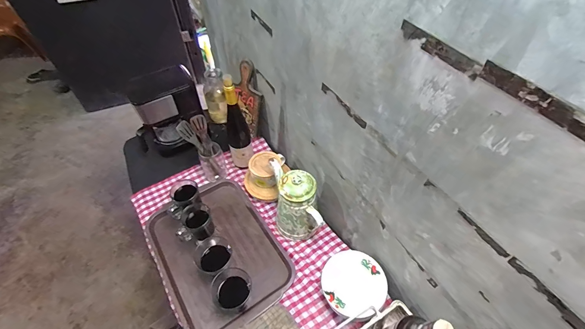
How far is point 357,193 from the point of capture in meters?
0.703

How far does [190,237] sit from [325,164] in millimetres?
410

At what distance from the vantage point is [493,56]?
1.043 feet

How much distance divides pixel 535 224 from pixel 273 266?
2.004ft

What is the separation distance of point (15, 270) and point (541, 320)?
1.851 m

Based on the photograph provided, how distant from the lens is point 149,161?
101.8 centimetres

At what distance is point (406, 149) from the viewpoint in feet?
1.622

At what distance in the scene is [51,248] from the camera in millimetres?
1416

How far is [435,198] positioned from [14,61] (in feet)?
8.942

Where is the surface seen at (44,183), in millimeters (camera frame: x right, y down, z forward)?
(-1361, 103, 1618)

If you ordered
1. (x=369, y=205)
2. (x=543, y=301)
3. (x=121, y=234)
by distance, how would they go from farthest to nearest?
1. (x=121, y=234)
2. (x=369, y=205)
3. (x=543, y=301)

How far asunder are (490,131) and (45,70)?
277.0cm

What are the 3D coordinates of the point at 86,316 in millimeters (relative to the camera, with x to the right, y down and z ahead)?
(-892, 658, 1281)

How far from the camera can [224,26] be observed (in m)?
1.062

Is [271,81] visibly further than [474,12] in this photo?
Yes

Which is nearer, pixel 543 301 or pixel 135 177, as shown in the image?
pixel 543 301

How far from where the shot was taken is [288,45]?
0.719 metres

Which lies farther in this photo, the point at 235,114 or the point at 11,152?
the point at 11,152

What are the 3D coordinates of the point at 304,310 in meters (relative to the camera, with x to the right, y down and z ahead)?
(0.030, 0.355, 0.719)

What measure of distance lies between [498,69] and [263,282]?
0.690 m

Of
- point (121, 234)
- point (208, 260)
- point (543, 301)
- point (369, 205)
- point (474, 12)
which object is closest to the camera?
point (474, 12)

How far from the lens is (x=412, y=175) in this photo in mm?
513

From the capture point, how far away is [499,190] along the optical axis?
1.242ft
